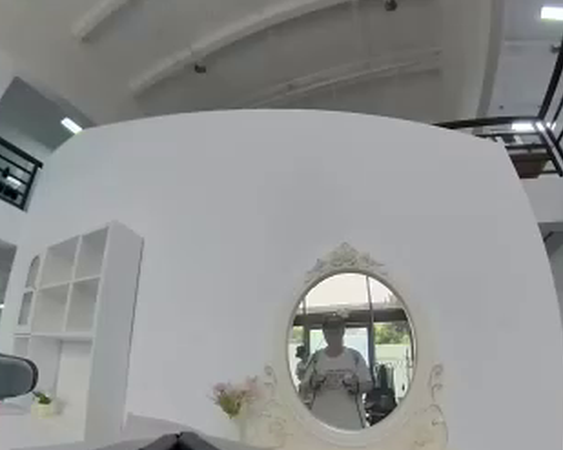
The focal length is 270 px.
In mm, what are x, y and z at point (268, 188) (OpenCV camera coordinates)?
(-59, -179, 1410)

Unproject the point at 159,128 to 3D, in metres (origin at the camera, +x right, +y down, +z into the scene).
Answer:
(-0.899, -0.805, 2.054)

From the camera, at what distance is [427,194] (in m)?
1.185

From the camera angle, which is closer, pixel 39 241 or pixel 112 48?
pixel 39 241

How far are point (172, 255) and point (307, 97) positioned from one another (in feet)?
14.495

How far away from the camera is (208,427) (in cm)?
90.7

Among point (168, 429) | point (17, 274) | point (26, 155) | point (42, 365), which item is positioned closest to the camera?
point (168, 429)

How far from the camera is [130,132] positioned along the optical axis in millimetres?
2208

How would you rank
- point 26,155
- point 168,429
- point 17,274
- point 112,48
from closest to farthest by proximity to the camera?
point 168,429 < point 17,274 < point 26,155 < point 112,48

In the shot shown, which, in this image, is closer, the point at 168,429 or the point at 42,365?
the point at 168,429

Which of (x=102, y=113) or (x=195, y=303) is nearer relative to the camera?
(x=195, y=303)

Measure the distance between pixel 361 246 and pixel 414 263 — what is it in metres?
0.205

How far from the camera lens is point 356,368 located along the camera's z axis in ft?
3.104

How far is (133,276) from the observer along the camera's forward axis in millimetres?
1377

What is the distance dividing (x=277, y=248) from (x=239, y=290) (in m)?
0.248

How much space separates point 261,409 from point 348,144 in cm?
123.5

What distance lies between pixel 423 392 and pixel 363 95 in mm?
4992

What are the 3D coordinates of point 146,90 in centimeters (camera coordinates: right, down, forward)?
(-222.3, -258.5, 458.9)

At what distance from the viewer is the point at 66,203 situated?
2.118 metres

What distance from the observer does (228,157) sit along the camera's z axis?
1.613m

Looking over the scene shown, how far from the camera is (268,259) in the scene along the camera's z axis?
4.004ft

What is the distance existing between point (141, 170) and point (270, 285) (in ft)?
4.485

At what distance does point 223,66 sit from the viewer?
14.880ft
